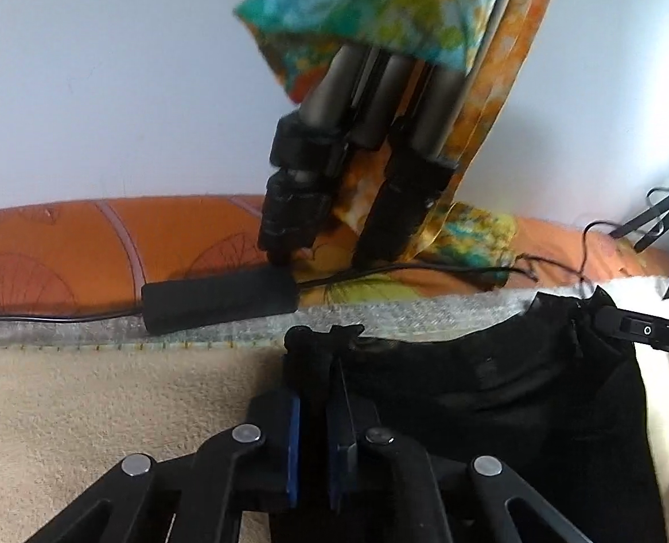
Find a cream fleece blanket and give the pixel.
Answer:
(13, 426)

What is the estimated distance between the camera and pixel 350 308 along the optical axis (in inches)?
6.92

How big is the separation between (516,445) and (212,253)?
18.2cm

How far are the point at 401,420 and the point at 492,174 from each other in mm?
204

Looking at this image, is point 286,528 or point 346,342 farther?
point 346,342

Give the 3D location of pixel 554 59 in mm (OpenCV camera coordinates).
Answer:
(166, -153, 187)

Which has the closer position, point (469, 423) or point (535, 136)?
point (469, 423)

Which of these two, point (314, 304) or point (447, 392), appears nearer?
point (447, 392)

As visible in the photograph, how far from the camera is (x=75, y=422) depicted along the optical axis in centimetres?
9.3

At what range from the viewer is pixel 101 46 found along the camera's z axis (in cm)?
11.9

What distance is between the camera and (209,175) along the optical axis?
0.201 metres

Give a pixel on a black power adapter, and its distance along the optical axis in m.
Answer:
[220, 299], 0.148 m

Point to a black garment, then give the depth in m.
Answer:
(501, 391), 0.155 m

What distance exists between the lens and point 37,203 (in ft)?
0.535

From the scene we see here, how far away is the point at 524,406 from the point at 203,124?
0.229 m

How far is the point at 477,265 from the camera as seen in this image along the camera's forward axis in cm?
21.9

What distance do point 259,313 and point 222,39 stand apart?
13.8 centimetres

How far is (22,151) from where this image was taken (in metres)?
0.136

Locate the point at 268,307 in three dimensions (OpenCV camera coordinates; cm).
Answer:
(-2.9, 1.6, 15.4)

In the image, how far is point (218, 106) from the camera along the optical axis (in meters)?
0.171
